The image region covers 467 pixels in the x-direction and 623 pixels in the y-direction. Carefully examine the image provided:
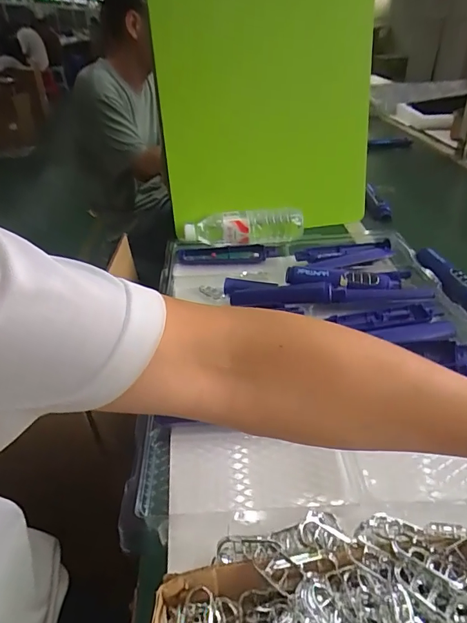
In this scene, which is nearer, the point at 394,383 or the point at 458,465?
the point at 394,383

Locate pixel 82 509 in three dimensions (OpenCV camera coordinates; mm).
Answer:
(-213, 279, 618)

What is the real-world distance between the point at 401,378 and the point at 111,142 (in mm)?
1299

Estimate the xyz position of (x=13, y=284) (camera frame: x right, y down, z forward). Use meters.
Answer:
(-0.110, -0.014, 0.219)

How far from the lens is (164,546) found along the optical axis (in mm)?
368

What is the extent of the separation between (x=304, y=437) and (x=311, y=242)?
0.548m

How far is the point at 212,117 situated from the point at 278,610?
1.973ft

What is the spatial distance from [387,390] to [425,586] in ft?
0.476

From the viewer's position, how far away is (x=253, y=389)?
28.2 cm

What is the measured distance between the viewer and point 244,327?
0.919 feet

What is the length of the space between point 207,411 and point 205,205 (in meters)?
0.751

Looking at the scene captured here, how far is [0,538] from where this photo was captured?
382 mm

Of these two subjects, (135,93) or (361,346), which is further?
(135,93)

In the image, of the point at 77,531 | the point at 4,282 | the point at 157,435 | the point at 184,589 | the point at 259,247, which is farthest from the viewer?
the point at 259,247

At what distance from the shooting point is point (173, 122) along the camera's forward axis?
0.747m

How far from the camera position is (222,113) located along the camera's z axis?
60.9 cm

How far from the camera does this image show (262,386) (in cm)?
28.2

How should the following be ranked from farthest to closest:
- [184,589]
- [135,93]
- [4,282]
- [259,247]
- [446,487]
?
[135,93] → [259,247] → [446,487] → [184,589] → [4,282]

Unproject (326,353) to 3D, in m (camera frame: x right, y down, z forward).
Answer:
(0.060, 0.027, 0.282)

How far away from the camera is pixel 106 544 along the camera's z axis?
608 millimetres

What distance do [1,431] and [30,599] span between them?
215mm

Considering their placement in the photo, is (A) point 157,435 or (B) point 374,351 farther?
(A) point 157,435

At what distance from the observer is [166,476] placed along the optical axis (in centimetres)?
42.6
